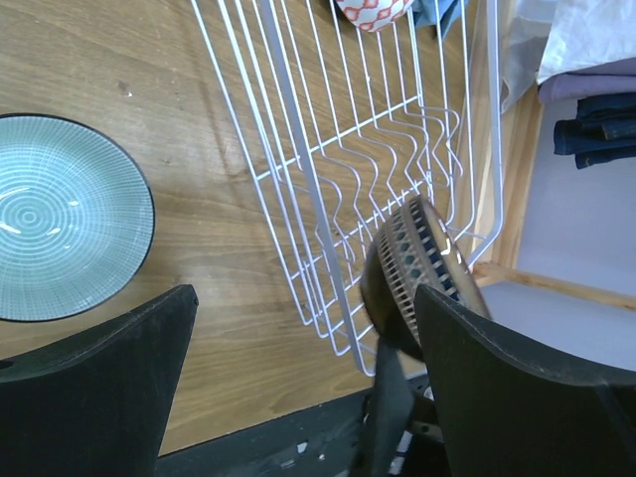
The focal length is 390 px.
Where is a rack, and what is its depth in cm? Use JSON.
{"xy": [354, 121], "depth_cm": 44.9}
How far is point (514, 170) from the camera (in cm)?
77.0
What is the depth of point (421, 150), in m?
0.555
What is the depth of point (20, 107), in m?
0.235
